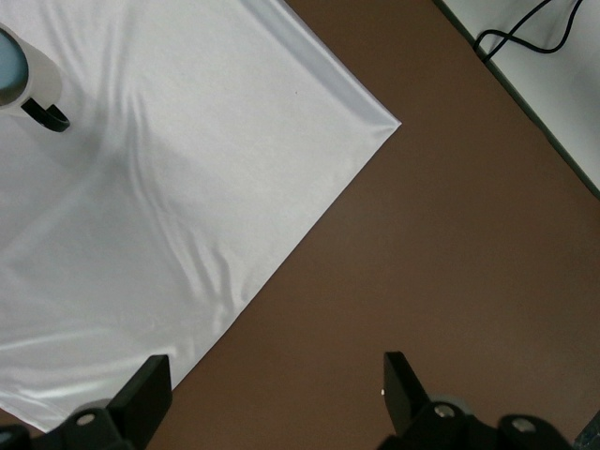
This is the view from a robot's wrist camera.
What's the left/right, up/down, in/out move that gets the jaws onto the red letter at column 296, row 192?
can't see any red letter
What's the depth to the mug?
approximately 38.3 cm
